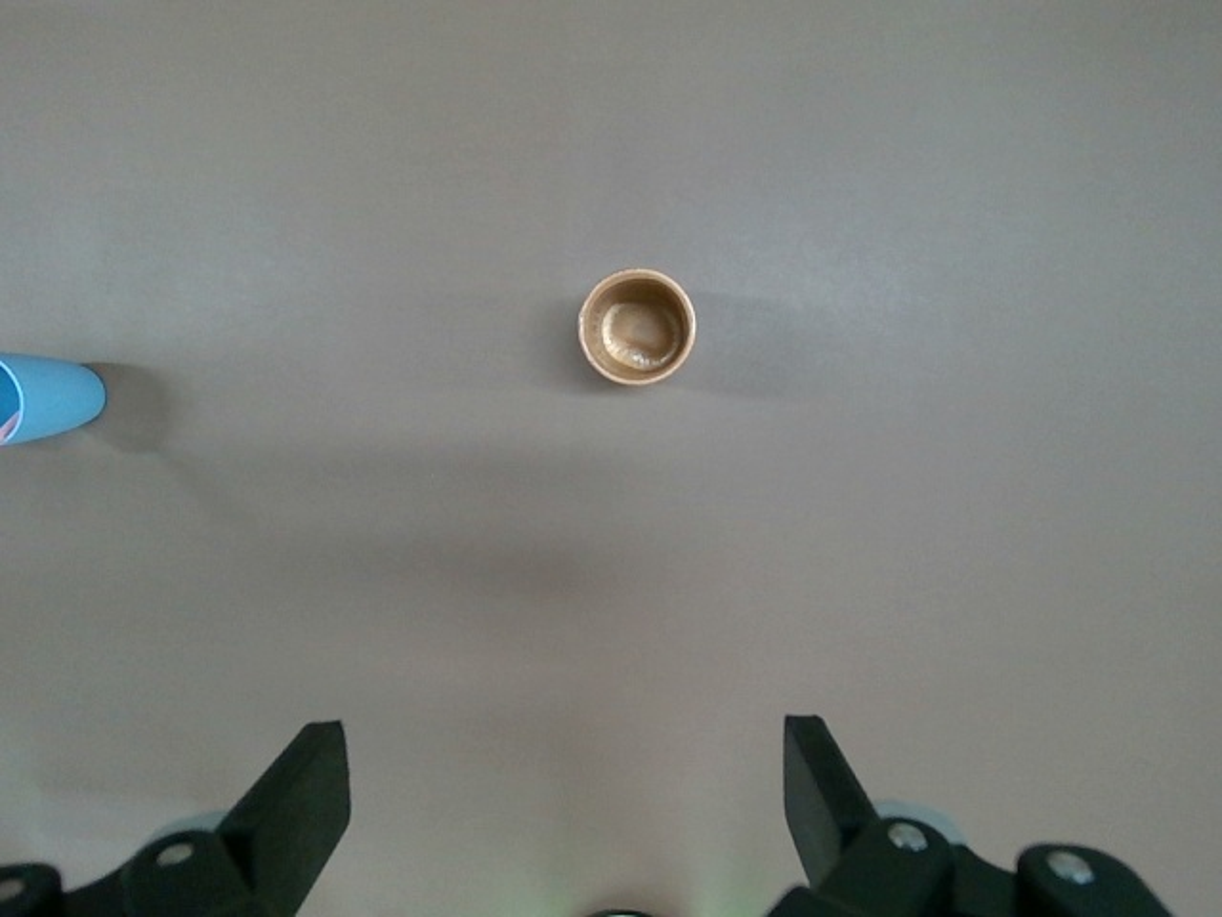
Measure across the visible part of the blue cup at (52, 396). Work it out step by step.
Actual size ≈ 6.4 cm
Endpoints: (52, 360), (52, 434)
Size in the image = 434 − 360 = 74 px
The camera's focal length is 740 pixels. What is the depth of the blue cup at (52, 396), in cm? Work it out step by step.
Depth = focal length × actual size / size in the image = 740 × 6.4 / 74 = 64.0 cm
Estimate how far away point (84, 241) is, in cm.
66.0
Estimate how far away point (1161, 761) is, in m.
0.660
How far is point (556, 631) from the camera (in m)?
0.685
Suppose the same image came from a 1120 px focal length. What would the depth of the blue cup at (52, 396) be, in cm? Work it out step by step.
Depth = focal length × actual size / size in the image = 1120 × 6.4 / 74 = 96.9 cm
